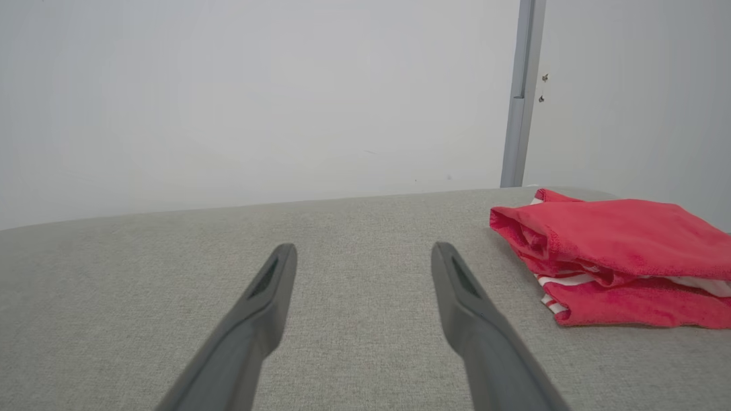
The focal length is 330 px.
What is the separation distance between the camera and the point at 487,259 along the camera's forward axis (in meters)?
0.329

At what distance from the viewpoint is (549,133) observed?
66.3 centimetres

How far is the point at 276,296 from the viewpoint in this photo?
8.6cm

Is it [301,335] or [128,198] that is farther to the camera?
[128,198]

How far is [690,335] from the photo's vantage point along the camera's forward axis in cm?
24.0

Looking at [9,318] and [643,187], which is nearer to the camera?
[9,318]

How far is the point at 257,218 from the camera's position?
1.444ft

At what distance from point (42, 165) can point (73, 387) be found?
59.5 centimetres

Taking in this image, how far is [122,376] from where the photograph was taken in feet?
0.808

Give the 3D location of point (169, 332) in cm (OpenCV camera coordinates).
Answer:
(-16.6, 10.7, 27.6)

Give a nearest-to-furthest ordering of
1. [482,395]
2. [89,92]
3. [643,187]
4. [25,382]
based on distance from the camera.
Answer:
[482,395], [25,382], [89,92], [643,187]

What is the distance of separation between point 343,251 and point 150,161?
49.0 cm

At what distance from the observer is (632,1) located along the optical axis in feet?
1.846

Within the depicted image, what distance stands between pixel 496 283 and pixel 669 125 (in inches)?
25.87

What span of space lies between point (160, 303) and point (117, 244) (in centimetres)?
17.0

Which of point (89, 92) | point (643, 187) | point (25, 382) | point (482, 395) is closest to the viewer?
point (482, 395)

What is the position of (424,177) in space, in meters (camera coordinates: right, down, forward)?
(0.117, -0.057, 0.659)

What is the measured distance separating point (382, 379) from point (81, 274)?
1.197ft

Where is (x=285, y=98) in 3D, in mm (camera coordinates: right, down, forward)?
(-142, -191, 579)

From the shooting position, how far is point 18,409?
23.0cm

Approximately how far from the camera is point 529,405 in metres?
0.059

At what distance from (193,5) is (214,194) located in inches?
13.21

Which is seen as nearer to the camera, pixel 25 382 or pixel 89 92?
pixel 25 382
